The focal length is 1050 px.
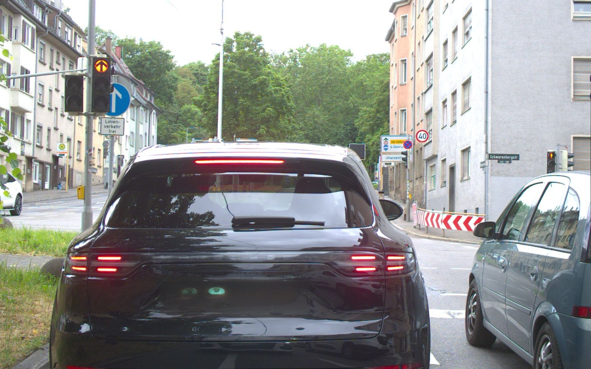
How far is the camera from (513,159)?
3431 cm

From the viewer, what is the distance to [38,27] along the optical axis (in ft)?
228

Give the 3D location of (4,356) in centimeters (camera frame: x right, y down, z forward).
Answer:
(-210, 127, 767)

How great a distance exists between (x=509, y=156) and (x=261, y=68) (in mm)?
29353

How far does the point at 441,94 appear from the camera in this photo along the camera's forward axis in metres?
51.1

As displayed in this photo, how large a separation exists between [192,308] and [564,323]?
2.69 metres

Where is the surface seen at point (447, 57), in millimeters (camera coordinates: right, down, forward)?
(7344, -5817, 50280)

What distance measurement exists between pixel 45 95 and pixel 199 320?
70425mm

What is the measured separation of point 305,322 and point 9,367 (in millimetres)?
3294

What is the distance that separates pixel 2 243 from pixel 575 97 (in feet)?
77.2

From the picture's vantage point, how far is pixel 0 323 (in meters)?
9.22

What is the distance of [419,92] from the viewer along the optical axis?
63563 millimetres

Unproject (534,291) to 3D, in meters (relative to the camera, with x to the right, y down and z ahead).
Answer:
(1.62, 0.74, 7.07)

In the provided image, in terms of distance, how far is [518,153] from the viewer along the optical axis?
36059mm

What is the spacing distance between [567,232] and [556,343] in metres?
0.76

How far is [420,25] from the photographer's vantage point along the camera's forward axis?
62908 mm

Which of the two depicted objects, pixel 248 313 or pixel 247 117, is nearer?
pixel 248 313

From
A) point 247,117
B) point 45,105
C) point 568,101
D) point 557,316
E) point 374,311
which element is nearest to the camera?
point 374,311

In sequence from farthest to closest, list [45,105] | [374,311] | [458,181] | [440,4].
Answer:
[45,105] > [440,4] > [458,181] > [374,311]

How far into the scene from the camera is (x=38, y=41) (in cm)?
6948

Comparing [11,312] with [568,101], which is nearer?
[11,312]

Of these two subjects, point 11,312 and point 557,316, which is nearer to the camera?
point 557,316

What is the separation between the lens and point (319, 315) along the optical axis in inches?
192
